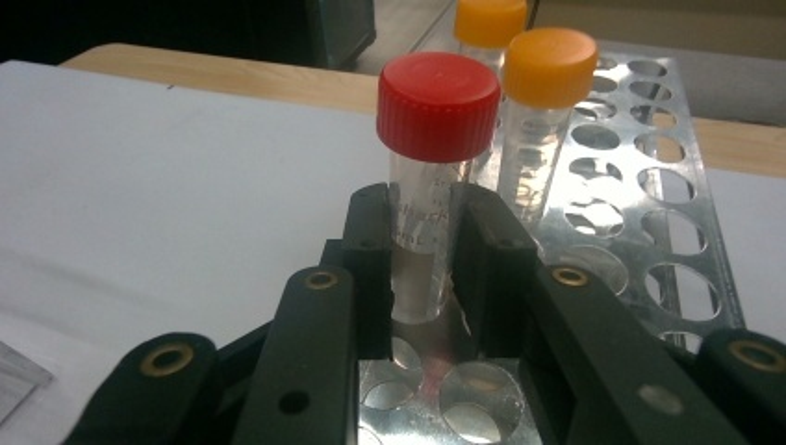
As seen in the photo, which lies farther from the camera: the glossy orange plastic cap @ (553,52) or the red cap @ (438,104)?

The glossy orange plastic cap is deeper.

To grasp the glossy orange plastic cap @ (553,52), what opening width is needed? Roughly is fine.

Close to 0.02 meters.

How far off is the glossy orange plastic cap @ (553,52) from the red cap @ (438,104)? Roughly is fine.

About 0.05 meters.

